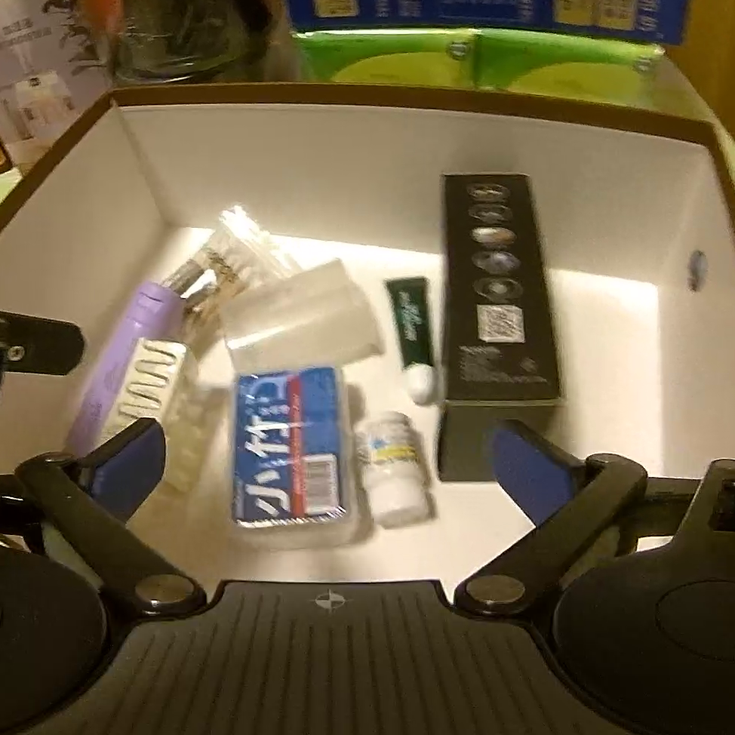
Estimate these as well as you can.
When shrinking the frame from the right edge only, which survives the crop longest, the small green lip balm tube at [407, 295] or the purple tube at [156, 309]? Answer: the purple tube
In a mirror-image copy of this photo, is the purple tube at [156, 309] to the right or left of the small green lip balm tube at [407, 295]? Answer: right
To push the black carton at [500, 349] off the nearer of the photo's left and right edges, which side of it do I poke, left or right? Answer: left
